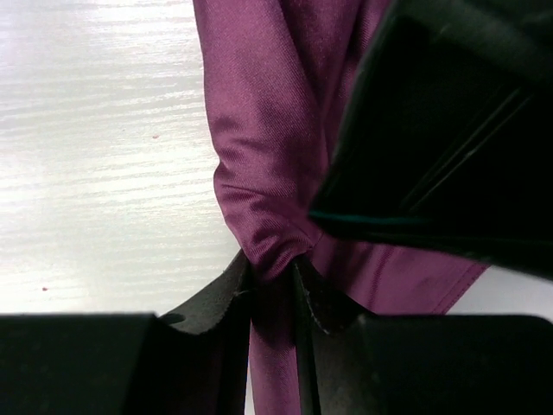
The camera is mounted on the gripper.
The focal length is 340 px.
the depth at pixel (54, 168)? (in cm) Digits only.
15
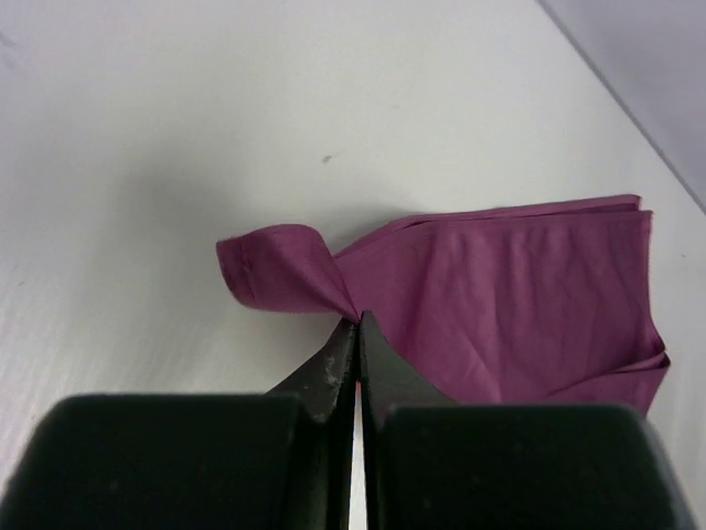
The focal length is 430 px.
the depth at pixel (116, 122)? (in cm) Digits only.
17
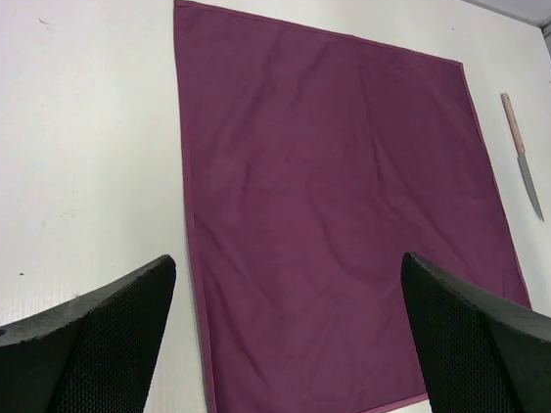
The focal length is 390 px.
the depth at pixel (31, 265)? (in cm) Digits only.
32
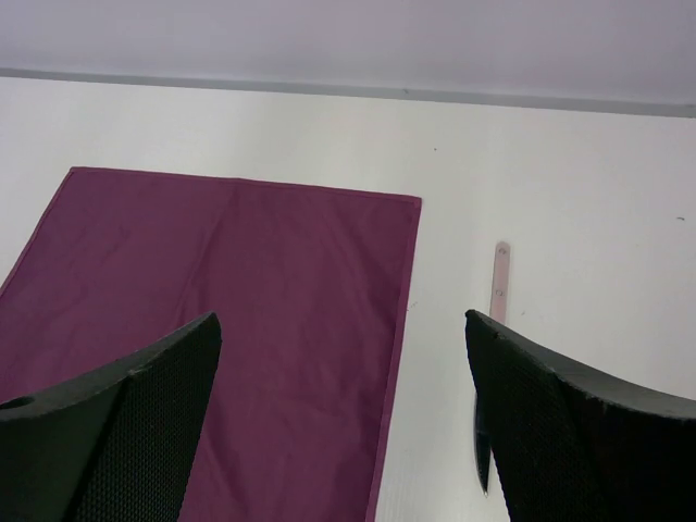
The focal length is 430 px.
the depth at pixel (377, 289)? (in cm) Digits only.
44
